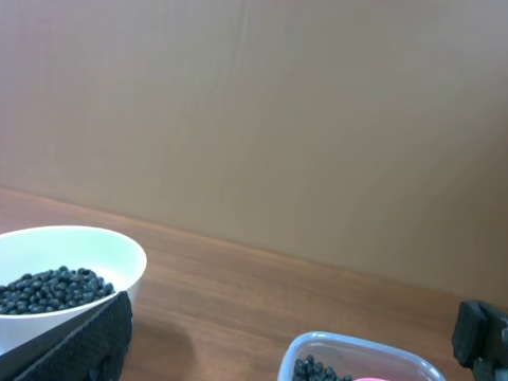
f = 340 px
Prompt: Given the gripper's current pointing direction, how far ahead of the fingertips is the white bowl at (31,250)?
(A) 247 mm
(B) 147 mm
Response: A

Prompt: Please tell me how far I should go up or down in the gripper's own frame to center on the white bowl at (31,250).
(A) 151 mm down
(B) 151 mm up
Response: A

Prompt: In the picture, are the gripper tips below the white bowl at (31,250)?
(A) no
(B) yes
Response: B

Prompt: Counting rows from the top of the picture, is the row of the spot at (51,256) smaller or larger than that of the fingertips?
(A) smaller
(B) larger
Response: A

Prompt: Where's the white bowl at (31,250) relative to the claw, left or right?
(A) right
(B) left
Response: B

